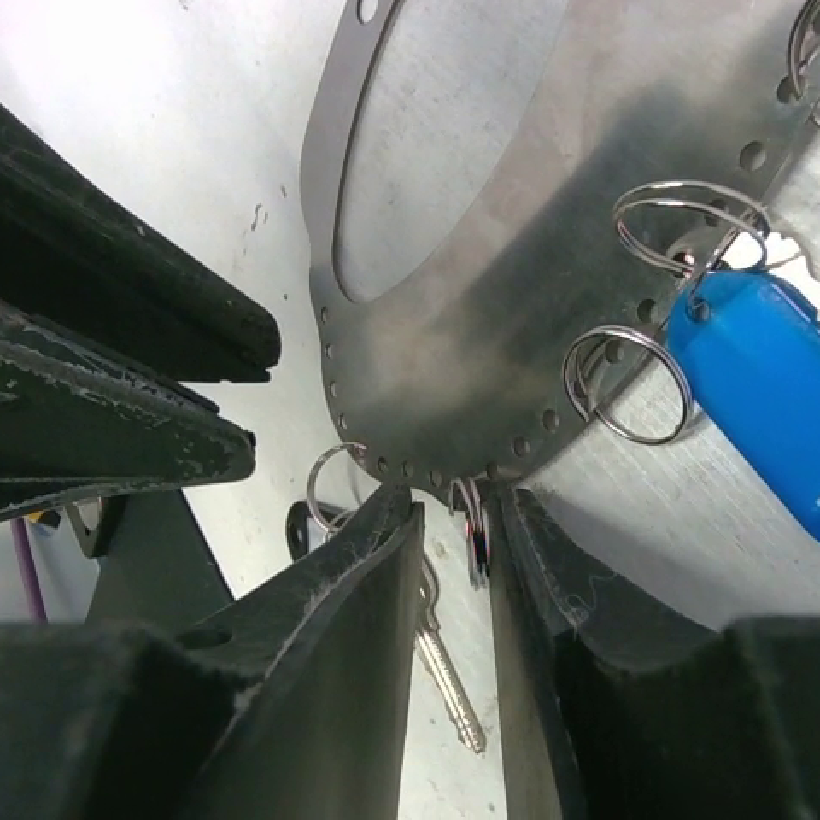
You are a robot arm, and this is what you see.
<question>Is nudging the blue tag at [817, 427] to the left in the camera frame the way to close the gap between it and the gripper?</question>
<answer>Yes</answer>
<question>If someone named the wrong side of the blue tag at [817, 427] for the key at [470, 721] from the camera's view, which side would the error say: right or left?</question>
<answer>Right</answer>
